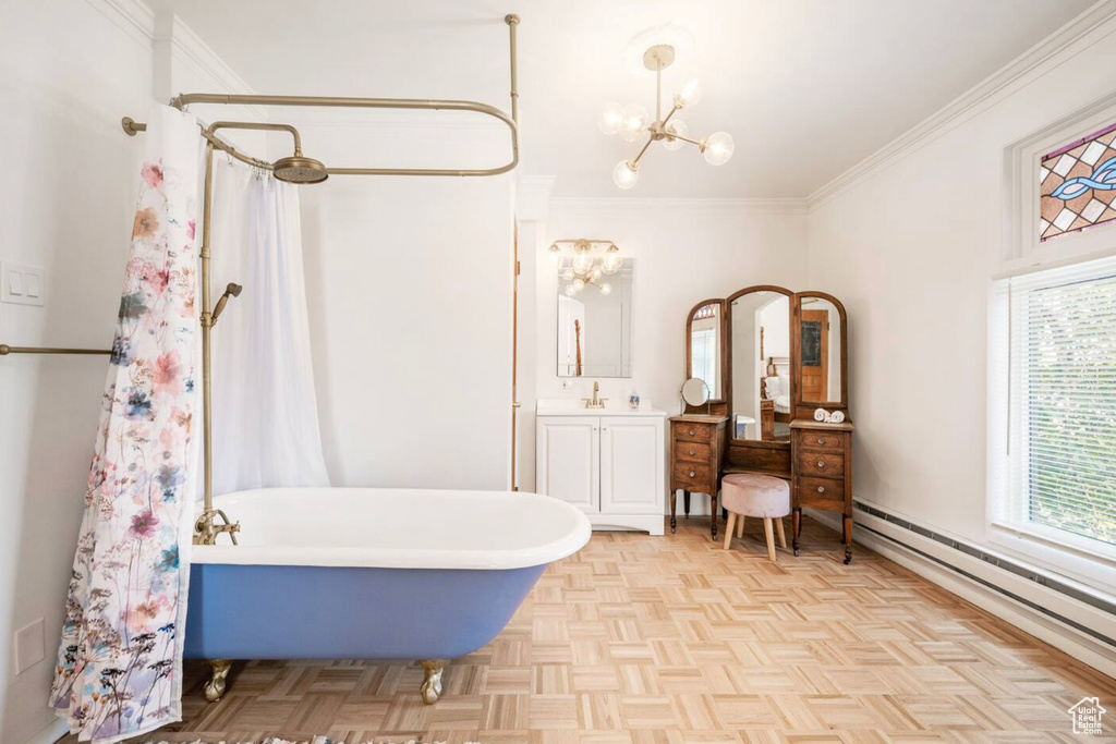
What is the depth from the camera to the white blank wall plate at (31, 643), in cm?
148.8
